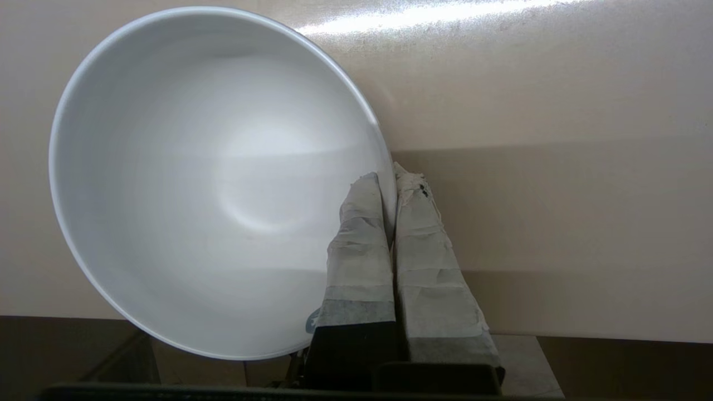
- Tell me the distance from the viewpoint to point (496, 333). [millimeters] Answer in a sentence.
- Its depth is about 184 mm.
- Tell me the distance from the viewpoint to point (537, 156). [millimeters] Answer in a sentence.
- Its depth is about 156 mm.
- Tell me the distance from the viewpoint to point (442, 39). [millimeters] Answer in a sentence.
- Its depth is about 150 mm.
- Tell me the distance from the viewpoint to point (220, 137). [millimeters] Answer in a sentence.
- Its depth is about 163 mm.
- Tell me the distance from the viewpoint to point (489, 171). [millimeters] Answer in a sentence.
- Its depth is about 161 mm.
